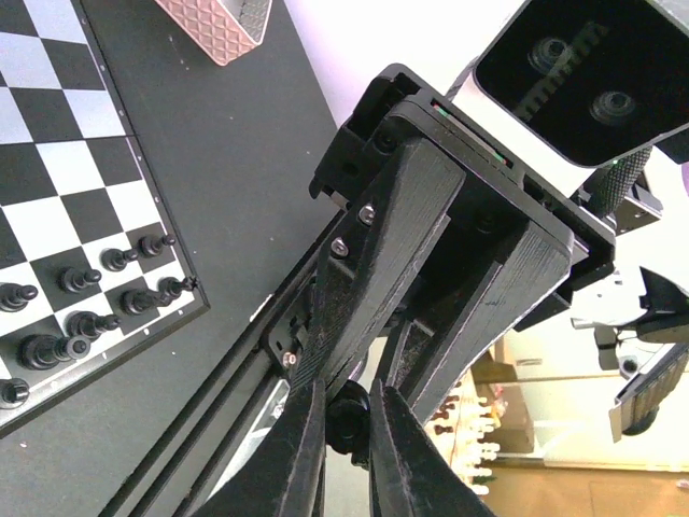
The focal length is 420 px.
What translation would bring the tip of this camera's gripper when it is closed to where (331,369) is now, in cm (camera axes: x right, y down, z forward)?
(-0.4, -0.8, 0.3)

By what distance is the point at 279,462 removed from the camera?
0.198ft

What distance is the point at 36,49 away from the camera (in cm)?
25.4

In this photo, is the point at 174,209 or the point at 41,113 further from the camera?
the point at 174,209

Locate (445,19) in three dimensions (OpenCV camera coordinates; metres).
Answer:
(0.135, -0.328, 0.568)

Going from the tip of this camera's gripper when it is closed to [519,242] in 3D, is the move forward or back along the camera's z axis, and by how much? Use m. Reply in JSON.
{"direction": "forward", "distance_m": 0.022}

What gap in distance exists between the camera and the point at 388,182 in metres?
0.12

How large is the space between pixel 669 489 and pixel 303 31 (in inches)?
131.21

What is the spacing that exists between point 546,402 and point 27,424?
3533mm

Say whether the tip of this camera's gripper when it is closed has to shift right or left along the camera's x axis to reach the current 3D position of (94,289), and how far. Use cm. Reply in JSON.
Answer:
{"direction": "left", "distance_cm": 15.6}

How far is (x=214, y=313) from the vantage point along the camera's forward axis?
359 millimetres

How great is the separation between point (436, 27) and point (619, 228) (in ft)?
1.50

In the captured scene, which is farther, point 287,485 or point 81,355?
point 81,355

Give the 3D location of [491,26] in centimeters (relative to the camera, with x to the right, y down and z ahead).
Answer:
(19.3, -31.2, 55.5)

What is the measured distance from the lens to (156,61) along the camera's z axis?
0.35 meters

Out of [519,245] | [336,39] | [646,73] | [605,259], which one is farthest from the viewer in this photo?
[336,39]

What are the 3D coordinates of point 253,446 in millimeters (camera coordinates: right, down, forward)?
(-81, 161, 366)

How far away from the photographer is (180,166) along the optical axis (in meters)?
0.35

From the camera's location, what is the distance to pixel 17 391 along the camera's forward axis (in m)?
0.19

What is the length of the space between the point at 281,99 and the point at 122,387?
37.7 cm

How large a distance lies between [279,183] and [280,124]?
8.0cm

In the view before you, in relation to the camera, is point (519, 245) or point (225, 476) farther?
point (225, 476)

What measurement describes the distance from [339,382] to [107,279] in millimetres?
226

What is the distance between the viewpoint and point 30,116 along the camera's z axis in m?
0.24

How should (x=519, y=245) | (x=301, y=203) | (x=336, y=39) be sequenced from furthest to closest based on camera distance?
(x=336, y=39) > (x=301, y=203) > (x=519, y=245)

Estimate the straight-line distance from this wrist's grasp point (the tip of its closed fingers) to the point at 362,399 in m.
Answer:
0.004

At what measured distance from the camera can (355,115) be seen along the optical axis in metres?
0.14
